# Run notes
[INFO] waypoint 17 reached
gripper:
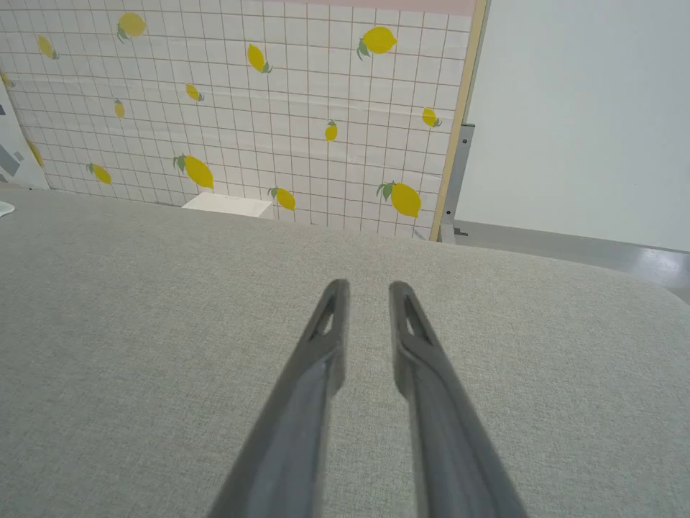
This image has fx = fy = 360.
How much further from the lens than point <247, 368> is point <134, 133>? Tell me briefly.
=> How much farther point <134, 133> is than point <247, 368> from the camera: 28.7 inches.
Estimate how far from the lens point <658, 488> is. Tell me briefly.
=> Point <658, 488> has a depth from the camera of 8.2 inches.
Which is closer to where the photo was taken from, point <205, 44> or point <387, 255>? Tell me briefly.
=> Measured from the camera, the closer of point <205, 44> and point <387, 255> is point <387, 255>.
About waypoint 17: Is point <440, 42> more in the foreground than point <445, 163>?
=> Yes
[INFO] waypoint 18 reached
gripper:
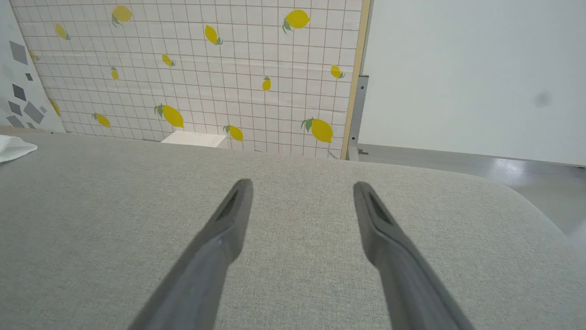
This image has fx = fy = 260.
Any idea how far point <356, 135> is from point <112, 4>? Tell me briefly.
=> A string stretched from point <356, 135> to point <112, 4> would measure 39.2 inches.
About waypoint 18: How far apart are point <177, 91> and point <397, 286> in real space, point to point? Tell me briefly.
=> distance from point <177, 91> to point <397, 286> is roughly 40.8 inches
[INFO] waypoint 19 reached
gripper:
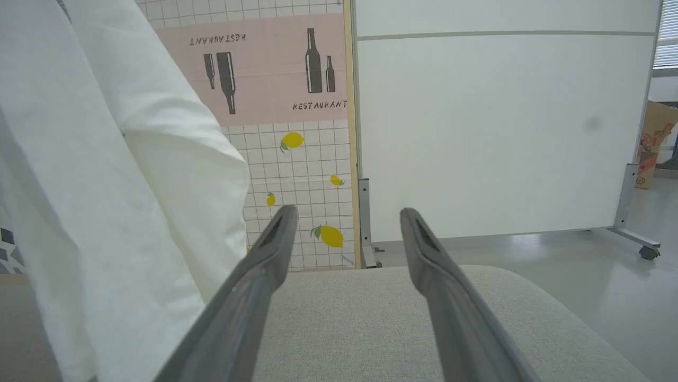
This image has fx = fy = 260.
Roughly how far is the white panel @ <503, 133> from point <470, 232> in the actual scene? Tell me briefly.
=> The actual distance between the white panel @ <503, 133> and point <470, 232> is close to 16.7 inches.
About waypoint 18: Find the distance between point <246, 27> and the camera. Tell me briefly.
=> The z-distance from the camera to point <246, 27> is 31.3 inches.
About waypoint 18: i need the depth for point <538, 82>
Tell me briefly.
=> Relative to the camera, point <538, 82> sits at a depth of 34.4 inches.
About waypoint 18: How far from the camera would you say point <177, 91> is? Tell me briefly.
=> The z-distance from the camera to point <177, 91> is 37.2 inches.
